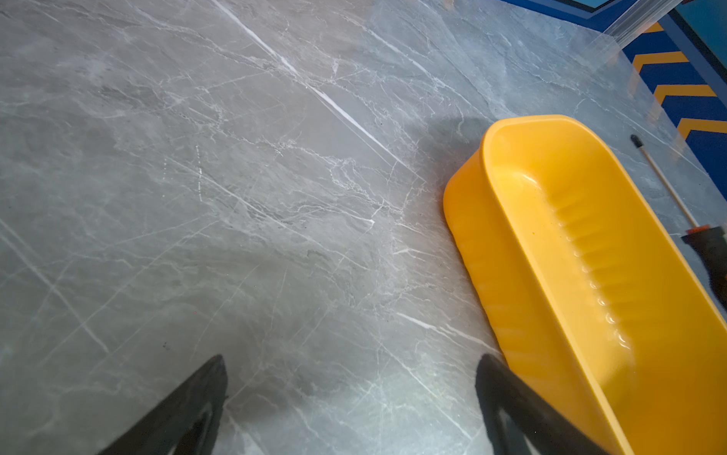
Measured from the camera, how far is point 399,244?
0.206 meters

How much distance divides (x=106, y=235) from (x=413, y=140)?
0.238 meters

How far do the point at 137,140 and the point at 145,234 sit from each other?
2.46 inches

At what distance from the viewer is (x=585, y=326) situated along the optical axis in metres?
0.243

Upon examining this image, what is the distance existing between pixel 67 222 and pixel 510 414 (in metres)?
0.223

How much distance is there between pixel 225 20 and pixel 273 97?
0.278 ft

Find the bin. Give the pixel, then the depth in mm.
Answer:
(573, 244), 271 mm

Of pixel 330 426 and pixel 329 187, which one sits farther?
pixel 329 187

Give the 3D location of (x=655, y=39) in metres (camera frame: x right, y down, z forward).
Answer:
(0.627, -0.379, 0.569)

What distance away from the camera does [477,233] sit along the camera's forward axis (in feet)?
0.627

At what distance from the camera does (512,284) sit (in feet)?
0.566

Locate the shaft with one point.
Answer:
(665, 182)

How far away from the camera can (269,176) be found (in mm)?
188

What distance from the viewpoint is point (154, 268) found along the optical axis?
145 mm

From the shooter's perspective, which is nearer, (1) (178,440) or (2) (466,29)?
(1) (178,440)

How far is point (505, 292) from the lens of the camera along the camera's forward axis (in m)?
0.181

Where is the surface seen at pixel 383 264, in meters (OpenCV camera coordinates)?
(0.014, 0.025, 0.196)

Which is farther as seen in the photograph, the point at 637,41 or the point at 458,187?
the point at 637,41

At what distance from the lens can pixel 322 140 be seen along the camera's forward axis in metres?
0.216
